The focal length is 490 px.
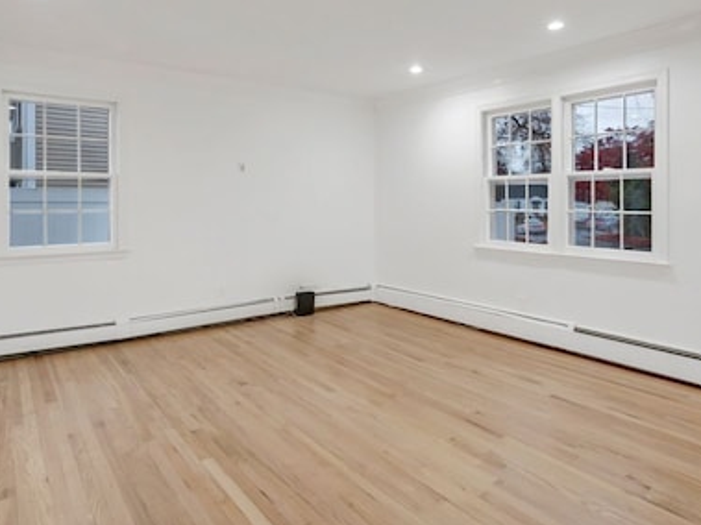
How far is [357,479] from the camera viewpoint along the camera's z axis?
8.32 ft

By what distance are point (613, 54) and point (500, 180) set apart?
5.14 feet

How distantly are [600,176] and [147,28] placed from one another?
3965 millimetres

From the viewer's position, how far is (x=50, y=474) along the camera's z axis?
256cm

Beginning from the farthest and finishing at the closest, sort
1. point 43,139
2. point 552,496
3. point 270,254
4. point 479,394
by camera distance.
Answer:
point 270,254 > point 43,139 > point 479,394 > point 552,496

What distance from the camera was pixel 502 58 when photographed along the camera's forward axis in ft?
14.8

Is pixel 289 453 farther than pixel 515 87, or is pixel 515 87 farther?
pixel 515 87

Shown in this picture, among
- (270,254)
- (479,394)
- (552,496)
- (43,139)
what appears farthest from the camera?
(270,254)

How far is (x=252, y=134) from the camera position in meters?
5.45

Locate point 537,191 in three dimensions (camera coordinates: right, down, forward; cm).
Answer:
(183, -72, 478)

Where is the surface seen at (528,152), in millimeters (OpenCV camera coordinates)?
(1776, -1123, 4851)

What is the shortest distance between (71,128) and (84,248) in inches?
45.1

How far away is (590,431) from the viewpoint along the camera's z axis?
3.03m

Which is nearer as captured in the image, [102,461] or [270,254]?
[102,461]

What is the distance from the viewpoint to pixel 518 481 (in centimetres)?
253

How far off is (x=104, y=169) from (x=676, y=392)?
517 centimetres

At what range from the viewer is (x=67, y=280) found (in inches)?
177

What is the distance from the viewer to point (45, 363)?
4190 millimetres

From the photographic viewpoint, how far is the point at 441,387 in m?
3.73

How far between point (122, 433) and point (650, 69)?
457 centimetres

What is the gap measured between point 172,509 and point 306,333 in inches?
112

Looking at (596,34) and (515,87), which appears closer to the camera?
(596,34)

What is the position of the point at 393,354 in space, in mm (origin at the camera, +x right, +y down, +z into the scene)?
(377, 798, 4496)
